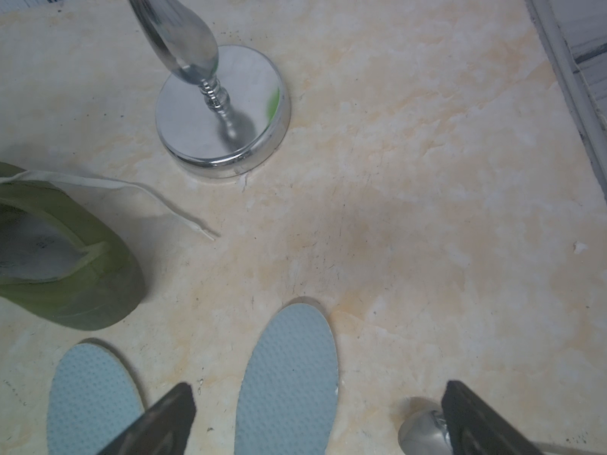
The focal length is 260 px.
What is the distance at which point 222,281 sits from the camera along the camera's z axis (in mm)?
248

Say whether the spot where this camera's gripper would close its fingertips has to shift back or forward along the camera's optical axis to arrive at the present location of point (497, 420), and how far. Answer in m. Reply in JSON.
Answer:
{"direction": "back", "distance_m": 0.026}

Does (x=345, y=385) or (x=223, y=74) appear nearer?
(x=345, y=385)

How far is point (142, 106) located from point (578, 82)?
47.4 cm

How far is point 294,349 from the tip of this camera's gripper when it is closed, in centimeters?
13.4

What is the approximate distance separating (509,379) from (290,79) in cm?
34.3

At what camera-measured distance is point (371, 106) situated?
276mm

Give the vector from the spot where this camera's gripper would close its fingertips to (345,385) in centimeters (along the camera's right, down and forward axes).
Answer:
(2.8, 6.9, 11.5)

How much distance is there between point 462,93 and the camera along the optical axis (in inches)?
10.37

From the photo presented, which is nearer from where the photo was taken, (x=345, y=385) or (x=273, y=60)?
(x=345, y=385)

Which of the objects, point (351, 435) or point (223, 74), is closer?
point (351, 435)

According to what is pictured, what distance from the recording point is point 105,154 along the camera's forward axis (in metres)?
0.31

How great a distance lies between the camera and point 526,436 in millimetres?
176

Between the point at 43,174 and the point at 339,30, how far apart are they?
0.38m

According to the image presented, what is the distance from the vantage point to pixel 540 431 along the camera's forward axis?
0.18 meters

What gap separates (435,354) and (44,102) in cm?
51.7

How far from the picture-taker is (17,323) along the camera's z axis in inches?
10.61

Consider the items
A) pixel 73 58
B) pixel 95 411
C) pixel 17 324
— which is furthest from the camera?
pixel 73 58

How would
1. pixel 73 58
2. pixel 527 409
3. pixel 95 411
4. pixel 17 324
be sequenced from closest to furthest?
pixel 527 409
pixel 95 411
pixel 17 324
pixel 73 58

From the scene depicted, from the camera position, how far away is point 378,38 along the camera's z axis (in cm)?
29.9

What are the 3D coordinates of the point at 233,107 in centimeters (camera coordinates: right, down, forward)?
(-7.0, -11.3, 27.1)

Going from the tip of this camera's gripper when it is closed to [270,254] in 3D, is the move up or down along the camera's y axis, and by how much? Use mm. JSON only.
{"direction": "up", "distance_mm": 30}

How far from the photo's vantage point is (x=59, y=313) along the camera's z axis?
210 mm

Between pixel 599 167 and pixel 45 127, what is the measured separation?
0.60m

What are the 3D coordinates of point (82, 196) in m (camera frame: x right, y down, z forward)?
(-0.242, -0.031, 0.300)

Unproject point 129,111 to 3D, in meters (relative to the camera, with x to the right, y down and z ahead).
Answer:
(-0.205, -0.127, 0.324)

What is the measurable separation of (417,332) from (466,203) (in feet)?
0.40
